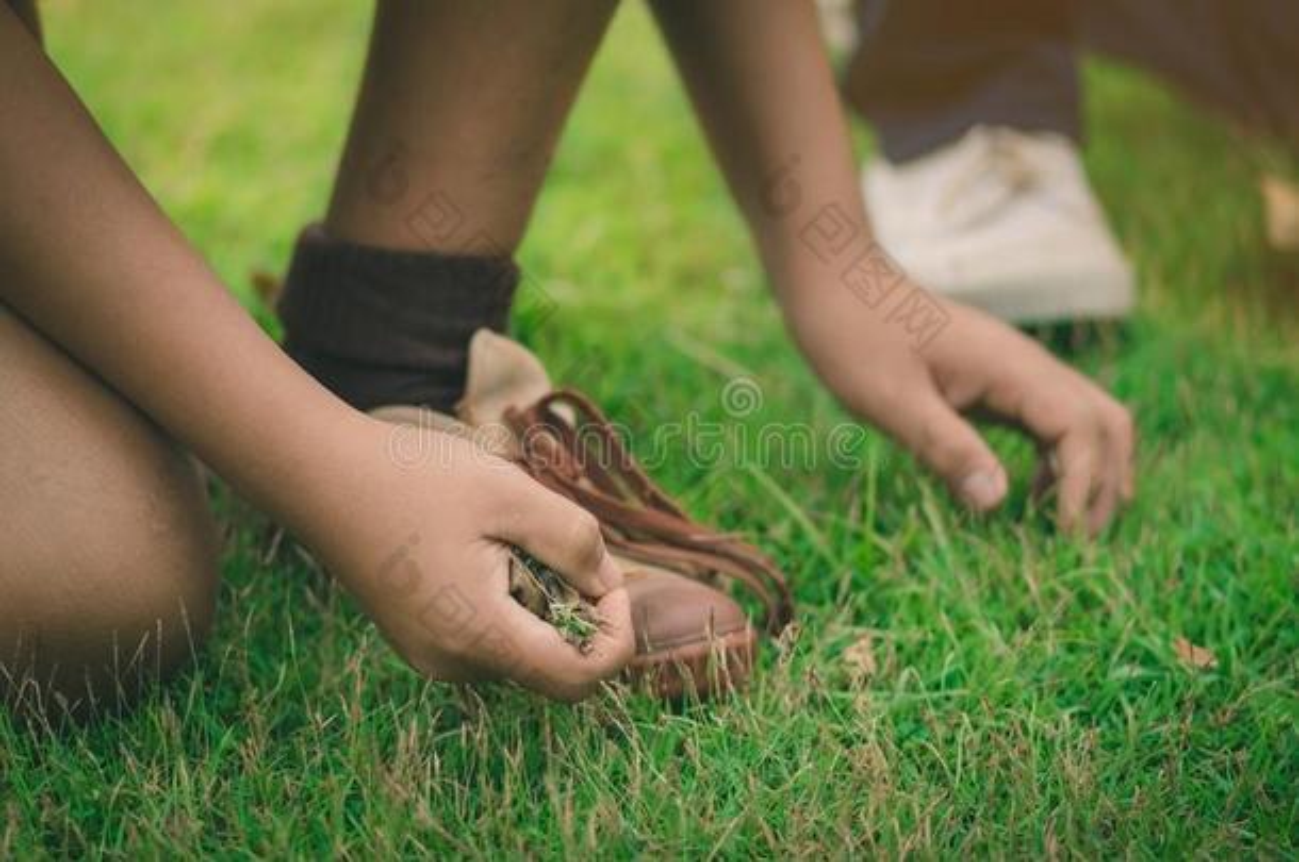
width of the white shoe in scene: 11 cm
